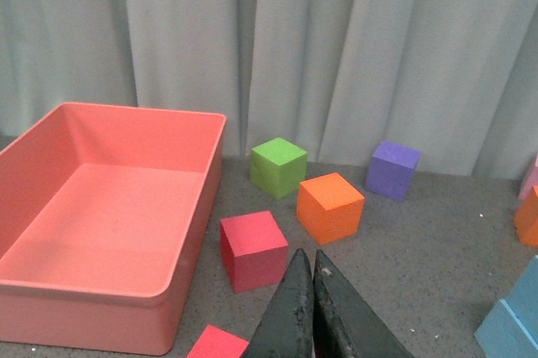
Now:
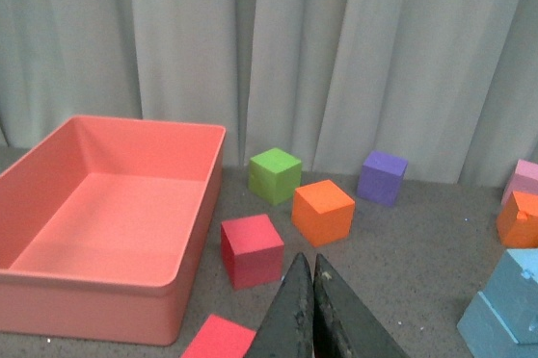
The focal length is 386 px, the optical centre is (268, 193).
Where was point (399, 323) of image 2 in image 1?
[412, 331]
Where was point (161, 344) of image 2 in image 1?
[155, 353]
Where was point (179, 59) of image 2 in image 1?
[176, 41]
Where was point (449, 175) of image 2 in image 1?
[463, 167]
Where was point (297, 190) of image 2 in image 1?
[302, 183]
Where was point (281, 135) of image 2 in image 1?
[284, 124]
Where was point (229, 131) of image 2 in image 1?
[230, 120]
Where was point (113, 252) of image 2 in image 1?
[105, 250]
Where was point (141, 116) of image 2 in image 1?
[136, 104]
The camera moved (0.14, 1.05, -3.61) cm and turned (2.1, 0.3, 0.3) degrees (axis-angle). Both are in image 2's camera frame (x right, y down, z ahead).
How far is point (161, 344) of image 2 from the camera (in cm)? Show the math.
In image 1: (155, 353)
Lens distortion: small
Without the rotation = (155, 353) rotated by (-2.1, -0.3, -0.3) degrees = (152, 371)
Shift in y = 371 − 344 = 27 px
Pixels from centre = 371 − 193 = 178 px
Depth = (focal length × move down − pixels from centre × move ahead) / shift = (386 × 1.05 − 178 × (-3.61)) / 27 = (405.3 − (-642.58)) / 27 = 1047.88 / 27 = 38.8 cm
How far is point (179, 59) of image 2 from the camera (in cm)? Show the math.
In image 1: (176, 41)
Lens distortion: small
Without the rotation = (176, 41) rotated by (-2.1, -0.3, -0.3) degrees = (174, 57)
Shift in x = 174 − 179 = -5 px, too small to triangulate
Depth ≈ 60.9 cm
